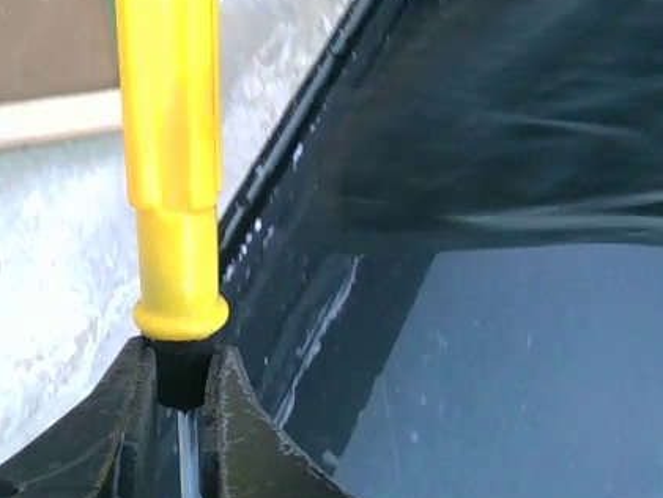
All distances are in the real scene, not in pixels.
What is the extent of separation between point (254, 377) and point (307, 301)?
0.047m

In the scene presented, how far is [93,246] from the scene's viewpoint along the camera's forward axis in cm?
25.4

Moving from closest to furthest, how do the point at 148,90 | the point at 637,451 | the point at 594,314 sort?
1. the point at 148,90
2. the point at 594,314
3. the point at 637,451

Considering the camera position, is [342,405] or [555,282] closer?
[342,405]

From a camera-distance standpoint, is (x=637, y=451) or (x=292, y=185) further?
(x=637, y=451)

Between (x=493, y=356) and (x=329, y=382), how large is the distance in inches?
5.47

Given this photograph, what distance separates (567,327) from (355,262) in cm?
21.6

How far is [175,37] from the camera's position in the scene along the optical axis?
4.23 inches

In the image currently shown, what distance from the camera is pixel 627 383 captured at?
0.565 metres

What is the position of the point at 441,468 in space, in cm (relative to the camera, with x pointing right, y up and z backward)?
(6.2, -12.7, -40.7)

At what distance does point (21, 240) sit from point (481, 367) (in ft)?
0.961

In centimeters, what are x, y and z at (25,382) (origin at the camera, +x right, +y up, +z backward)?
(-11.3, -4.9, -23.6)

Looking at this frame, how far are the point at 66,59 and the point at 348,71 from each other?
157 mm

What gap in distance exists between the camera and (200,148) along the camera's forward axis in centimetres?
11.5

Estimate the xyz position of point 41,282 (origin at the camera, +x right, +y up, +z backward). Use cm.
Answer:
(-10.8, -1.3, -23.9)

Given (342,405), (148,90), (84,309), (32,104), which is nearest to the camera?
(148,90)

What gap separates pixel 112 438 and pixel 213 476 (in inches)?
0.67

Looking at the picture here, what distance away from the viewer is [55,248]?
0.797 ft

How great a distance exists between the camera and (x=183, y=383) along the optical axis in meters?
0.123

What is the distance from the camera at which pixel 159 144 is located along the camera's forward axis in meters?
0.113

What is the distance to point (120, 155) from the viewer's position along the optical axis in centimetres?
26.1

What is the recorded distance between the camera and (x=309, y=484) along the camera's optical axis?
0.259ft

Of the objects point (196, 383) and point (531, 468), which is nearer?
point (196, 383)
